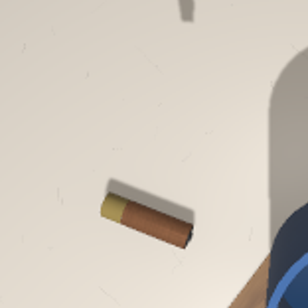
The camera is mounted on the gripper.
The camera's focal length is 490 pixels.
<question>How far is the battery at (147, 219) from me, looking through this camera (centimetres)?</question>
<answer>I'd estimate 25.5 centimetres.</answer>
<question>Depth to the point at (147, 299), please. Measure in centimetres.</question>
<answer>It's about 27.1 centimetres away.</answer>
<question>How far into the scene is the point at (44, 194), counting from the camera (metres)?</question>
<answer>Looks like 0.286 metres.</answer>
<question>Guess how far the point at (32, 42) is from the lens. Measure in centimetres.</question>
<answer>Around 28.6 centimetres.</answer>
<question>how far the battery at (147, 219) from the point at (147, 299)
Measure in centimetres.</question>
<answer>About 5.0 centimetres apart.</answer>
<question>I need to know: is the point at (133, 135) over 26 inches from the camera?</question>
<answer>no</answer>
